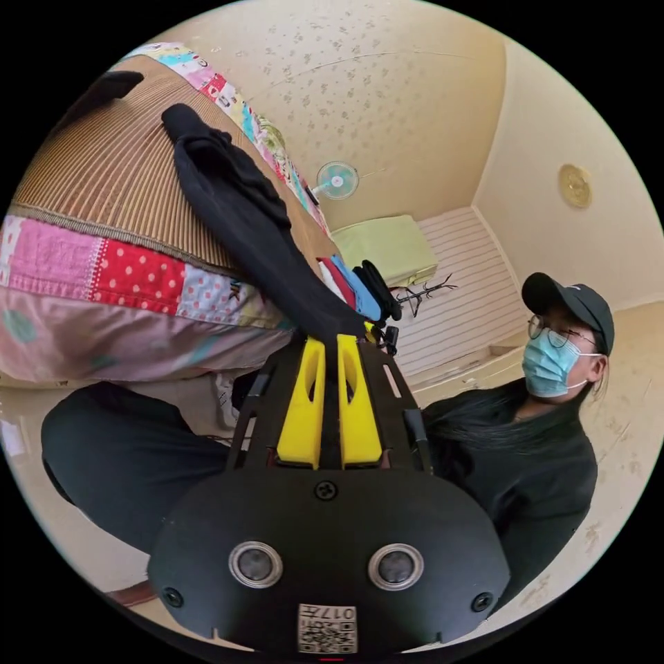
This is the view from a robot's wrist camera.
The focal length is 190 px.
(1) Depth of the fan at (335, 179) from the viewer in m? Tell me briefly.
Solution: It's roughly 1.63 meters from the lens.
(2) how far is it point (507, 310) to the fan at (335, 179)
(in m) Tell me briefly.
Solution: 3.45 meters
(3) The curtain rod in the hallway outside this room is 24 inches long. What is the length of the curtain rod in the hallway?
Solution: 24 inches
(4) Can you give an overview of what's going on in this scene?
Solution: A gripper with yellow fingers is holding a black piece of fabric that stretches over a bed with a brown mat and colorful patchwork trim. A person dressed in dark clothes, with a cap, glasses and a face mask, sits nearby. Folded cloths, a pale green box-like item and a fan can be seen further back in the room.
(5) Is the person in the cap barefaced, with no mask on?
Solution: No, a mask is worn.
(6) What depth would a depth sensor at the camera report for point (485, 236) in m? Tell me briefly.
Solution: I'd estimate 2.75 meters.
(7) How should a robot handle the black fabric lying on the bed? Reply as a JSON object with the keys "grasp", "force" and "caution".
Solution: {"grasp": "pinch a fold or edge between the two fingers", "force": "gentle but firm enough to stop slipping", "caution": "lift slowly so it does not snag or drag on the bedding"}
